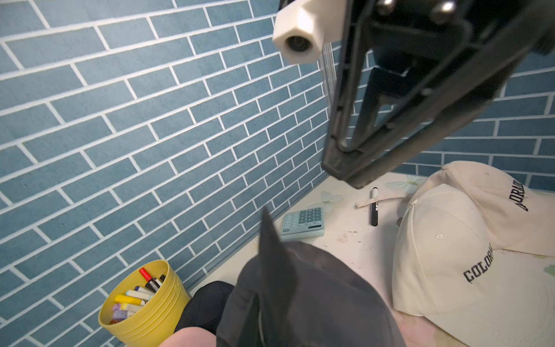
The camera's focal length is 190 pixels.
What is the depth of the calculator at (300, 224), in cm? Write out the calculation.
True span ≈ 11.6 cm
Edges: (282, 227), (323, 221)
Span in pixels = √((323 - 282)² + (227 - 221)²) = 41 px
Depth = focal length × true span / span in pixels = 190 × 11.6 / 41 = 53.8 cm
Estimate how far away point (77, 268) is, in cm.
39.7
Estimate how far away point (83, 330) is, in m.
0.42
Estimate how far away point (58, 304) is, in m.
0.39
